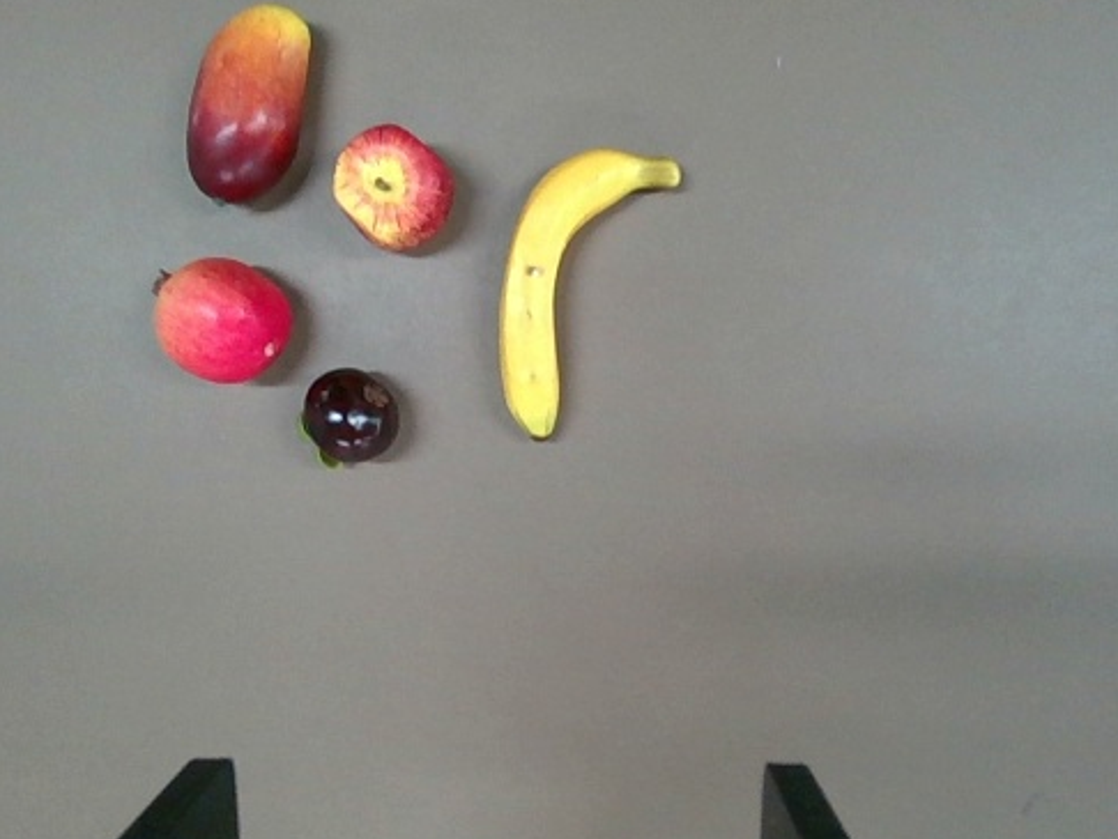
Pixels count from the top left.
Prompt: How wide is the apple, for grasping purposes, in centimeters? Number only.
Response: 7.0

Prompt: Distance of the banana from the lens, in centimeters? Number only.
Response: 54.6

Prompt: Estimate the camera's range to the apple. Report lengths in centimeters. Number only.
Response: 51.8

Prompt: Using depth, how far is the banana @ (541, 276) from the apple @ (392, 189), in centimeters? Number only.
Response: 10.2

